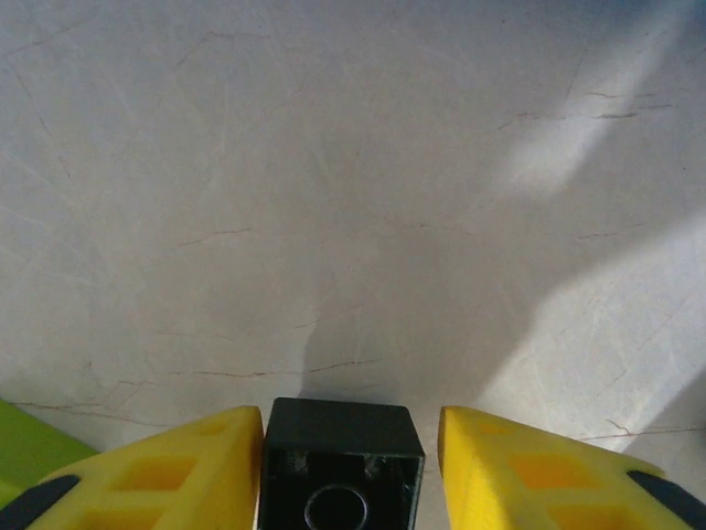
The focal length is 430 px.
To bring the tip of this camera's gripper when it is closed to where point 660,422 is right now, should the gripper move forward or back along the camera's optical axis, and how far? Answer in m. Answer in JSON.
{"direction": "forward", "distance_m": 0.018}

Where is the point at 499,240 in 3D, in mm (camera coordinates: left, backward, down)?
(-36, -101, -6)

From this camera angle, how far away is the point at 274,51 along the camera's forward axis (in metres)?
0.092

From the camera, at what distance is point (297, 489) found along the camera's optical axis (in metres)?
0.080

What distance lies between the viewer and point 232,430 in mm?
78

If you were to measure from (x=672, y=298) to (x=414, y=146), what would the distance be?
74 millimetres

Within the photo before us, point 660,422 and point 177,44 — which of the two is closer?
point 177,44

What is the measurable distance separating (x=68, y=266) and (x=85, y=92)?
0.038m

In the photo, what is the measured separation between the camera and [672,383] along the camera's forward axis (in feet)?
0.359

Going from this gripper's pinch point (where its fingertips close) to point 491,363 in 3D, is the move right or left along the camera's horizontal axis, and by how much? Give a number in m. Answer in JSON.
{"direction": "right", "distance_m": 0.035}

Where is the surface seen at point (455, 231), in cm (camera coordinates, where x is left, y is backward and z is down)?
(-2.5, -10.0, -0.8)

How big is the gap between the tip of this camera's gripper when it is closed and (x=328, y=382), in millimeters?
15

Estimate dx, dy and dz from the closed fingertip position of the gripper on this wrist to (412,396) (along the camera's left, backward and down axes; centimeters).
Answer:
(-1.5, -1.4, -0.3)

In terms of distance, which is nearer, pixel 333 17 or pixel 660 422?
pixel 333 17

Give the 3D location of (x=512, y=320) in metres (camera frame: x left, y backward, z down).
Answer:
(-0.040, -0.104, 0.013)

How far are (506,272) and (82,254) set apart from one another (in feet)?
0.321

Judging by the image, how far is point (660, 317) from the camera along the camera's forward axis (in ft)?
0.348

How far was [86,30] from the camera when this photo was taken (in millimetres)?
89

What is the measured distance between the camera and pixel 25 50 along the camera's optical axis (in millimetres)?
89

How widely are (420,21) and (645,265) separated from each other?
78mm

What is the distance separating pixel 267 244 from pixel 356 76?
4.2 centimetres

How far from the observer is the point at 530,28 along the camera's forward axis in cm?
9.3

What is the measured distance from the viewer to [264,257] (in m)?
0.099

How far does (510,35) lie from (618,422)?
98mm
